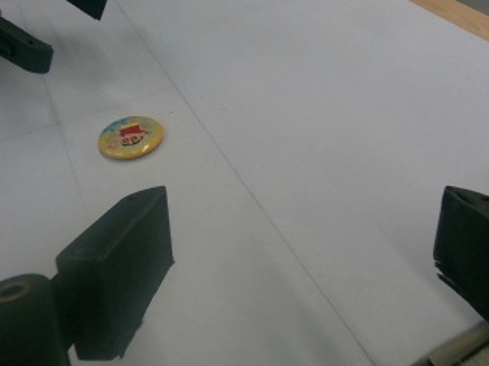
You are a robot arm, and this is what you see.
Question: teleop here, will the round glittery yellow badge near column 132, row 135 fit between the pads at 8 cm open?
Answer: yes

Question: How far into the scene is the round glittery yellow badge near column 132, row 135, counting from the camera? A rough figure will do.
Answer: 23 cm

